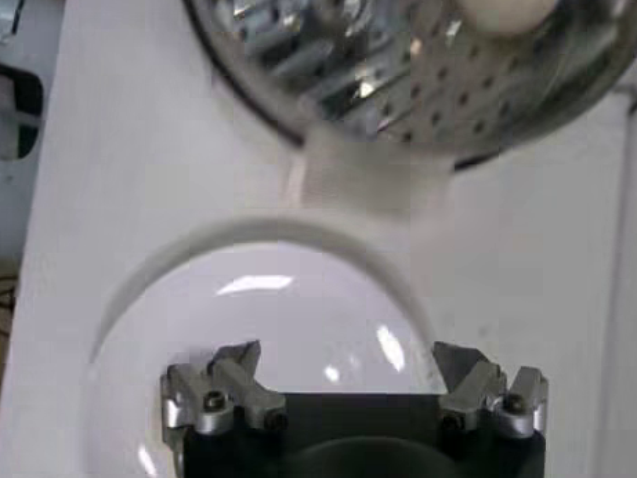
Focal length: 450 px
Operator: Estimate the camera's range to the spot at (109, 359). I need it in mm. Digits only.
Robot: 395
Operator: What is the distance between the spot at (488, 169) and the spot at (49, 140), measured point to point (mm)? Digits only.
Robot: 426
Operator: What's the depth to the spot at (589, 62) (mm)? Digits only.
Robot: 269
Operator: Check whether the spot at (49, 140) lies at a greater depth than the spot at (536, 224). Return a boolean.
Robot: false
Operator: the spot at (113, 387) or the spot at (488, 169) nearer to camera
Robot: spot at (113, 387)
